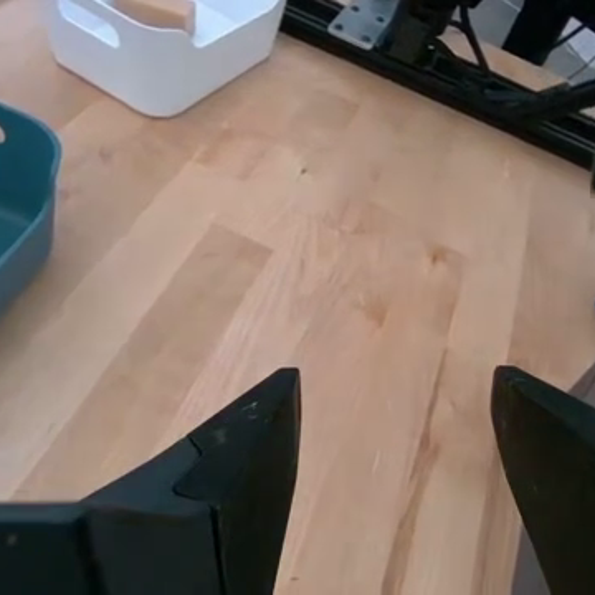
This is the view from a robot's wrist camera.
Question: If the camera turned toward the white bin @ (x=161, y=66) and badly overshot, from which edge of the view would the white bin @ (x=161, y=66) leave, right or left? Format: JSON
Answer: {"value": "right"}

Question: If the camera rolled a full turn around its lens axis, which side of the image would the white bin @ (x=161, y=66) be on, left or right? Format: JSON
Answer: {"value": "left"}

